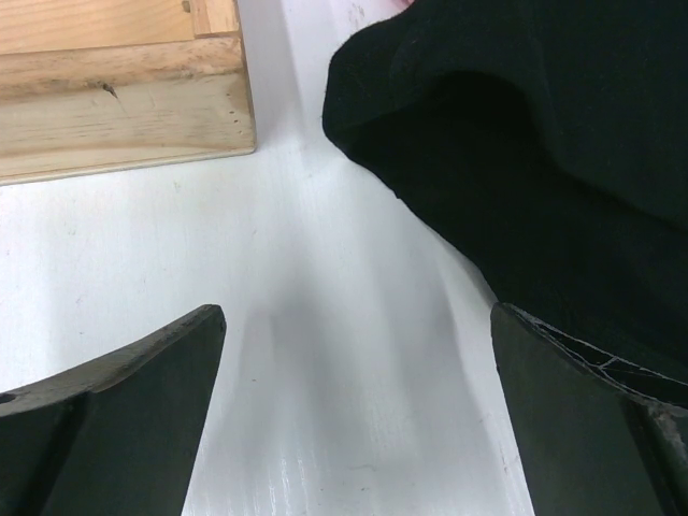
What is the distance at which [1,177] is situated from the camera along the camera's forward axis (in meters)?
0.185

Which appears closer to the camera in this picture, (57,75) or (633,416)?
(633,416)

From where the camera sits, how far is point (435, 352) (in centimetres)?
18.5

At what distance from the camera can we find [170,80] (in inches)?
6.13

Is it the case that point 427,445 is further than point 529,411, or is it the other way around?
point 427,445

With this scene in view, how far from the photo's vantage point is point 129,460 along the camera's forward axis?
90 millimetres

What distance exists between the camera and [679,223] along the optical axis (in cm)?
18.6

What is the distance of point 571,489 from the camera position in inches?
3.59

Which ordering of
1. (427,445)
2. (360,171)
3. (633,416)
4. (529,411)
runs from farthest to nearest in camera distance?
(360,171) > (427,445) > (529,411) > (633,416)

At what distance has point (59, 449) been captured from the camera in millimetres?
70

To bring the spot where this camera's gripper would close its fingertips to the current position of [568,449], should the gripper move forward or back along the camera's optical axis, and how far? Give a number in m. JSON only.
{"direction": "back", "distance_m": 0.057}

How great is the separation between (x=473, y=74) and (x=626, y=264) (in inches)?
4.39

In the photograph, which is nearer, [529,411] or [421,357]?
[529,411]

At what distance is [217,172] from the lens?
0.660ft

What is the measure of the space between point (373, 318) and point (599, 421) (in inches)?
4.41

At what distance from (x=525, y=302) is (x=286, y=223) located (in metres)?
0.105

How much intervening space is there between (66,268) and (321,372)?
0.106 m

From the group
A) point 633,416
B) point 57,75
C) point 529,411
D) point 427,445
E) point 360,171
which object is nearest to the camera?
point 633,416

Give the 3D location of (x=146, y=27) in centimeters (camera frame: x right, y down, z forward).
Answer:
(-9.0, -10.6, 21.5)

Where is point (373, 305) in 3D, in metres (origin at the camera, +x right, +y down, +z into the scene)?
(0.012, 0.019, 0.189)

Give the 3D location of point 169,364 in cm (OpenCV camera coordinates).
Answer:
(-4.0, 2.5, 10.7)

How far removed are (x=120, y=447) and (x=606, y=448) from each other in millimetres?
87

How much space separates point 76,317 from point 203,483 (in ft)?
0.253

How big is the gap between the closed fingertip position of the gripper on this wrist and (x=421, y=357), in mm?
49

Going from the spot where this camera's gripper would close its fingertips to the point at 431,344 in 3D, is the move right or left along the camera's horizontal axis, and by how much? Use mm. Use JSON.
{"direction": "right", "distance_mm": 32}

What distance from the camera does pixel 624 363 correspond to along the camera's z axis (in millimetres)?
93

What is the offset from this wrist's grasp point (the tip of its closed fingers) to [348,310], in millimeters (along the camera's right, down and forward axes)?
(-2, 4, 38)
